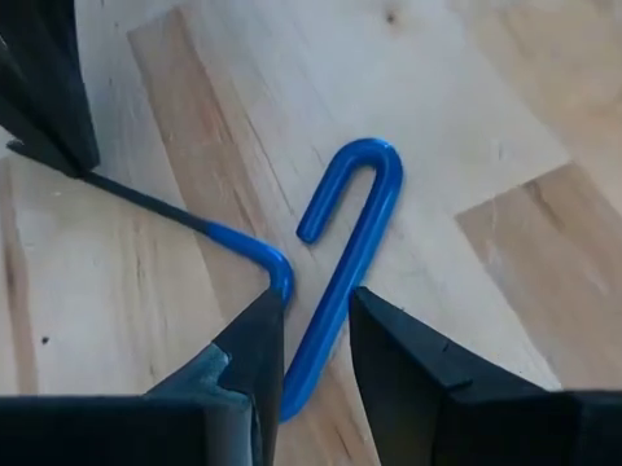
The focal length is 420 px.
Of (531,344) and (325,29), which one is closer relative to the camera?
(531,344)

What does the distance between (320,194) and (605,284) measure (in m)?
0.092

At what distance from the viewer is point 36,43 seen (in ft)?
0.464

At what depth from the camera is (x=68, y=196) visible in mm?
179

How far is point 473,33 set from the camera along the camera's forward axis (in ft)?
0.555

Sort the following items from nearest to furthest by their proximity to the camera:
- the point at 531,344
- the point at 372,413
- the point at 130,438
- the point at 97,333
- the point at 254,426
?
the point at 130,438, the point at 254,426, the point at 372,413, the point at 531,344, the point at 97,333

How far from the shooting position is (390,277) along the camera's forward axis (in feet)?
0.470

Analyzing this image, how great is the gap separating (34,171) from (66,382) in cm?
10.1

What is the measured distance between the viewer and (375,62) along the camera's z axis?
17.2 centimetres

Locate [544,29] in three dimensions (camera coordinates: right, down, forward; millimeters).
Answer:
(87, -77, 164)

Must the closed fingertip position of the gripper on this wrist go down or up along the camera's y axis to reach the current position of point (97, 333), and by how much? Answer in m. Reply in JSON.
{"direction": "down", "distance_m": 0.020}

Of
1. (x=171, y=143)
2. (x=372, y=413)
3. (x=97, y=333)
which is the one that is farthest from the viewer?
(x=171, y=143)

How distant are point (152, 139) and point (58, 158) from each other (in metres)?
0.039

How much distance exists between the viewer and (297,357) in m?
0.138

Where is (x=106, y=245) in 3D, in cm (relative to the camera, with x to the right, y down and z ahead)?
(-8.4, 0.5, 16.7)

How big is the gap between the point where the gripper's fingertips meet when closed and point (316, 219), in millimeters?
48

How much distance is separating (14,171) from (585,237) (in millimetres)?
235

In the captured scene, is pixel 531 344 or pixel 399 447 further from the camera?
pixel 531 344

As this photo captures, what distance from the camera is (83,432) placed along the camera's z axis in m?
0.034

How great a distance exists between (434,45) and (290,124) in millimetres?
65

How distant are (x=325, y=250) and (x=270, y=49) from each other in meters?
0.097

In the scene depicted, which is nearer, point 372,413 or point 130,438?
point 130,438

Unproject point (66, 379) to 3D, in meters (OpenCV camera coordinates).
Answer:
(-0.092, 0.055, 0.150)

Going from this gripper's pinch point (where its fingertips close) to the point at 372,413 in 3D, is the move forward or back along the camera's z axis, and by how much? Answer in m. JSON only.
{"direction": "back", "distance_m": 0.022}

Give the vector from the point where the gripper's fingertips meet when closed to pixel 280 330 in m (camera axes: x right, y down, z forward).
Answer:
(-0.008, 0.002, -0.021)

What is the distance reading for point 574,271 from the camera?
13.4 centimetres

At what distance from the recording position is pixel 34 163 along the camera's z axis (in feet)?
0.620
